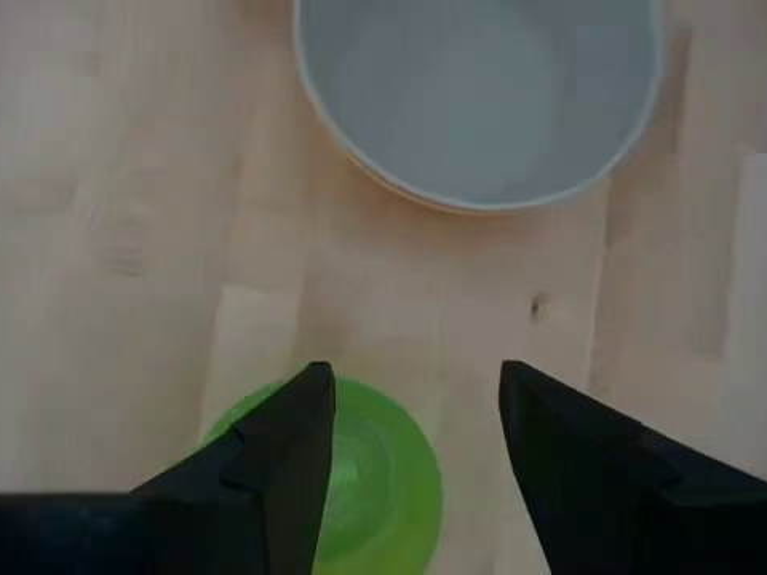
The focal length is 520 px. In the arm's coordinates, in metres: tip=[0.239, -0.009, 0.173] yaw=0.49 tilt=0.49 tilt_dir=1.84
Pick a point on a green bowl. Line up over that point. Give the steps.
Green bowl: at (384, 494)
Where the gripper would land: (358, 368)
Gap right in the image ≈ 0.015 m
Gap up in the image ≈ -0.070 m
Image right, in the arm's axes = (cos(yaw), sin(yaw)) = (cos(0.49), sin(0.49)) = (0.882, 0.471)
Image up, in the arm's axes = (-sin(yaw), cos(yaw)) = (-0.471, 0.882)
Move = gap right × image right + gap up × image up = 0.015 × (0.882, 0.471) + (-0.070) × (-0.471, 0.882) = (0.046, -0.055) m
New position = tip + move = (0.239, -0.009) + (0.046, -0.055) = (0.285, -0.064) m
Distance to move = √(0.046² + (-0.055)²) = 0.072 m
Lined up already (within 0.02 m)? 0.072 ≥ 0.02, so no
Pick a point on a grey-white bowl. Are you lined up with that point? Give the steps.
Grey-white bowl: at (484, 96)
Where the gripper would land: (358, 368)
Gap right in the image ≈ 0.072 m
Gap up in the image ≈ 0.156 m
Image right, in the arm's axes = (cos(yaw), sin(yaw)) = (cos(0.49), sin(0.49)) = (0.882, 0.471)
Image up, in the arm's axes = (-sin(yaw), cos(yaw)) = (-0.471, 0.882)
Move = gap right × image right + gap up × image up = 0.072 × (0.882, 0.471) + 0.156 × (-0.471, 0.882) = (-0.010, 0.172) m
New position = tip + move = (0.239, -0.009) + (-0.010, 0.172) = (0.229, 0.163) m
Distance to move = √((-0.010)² + 0.172²) = 0.172 m
Lined up (within 0.02 m)? 0.172 ≥ 0.02, so no
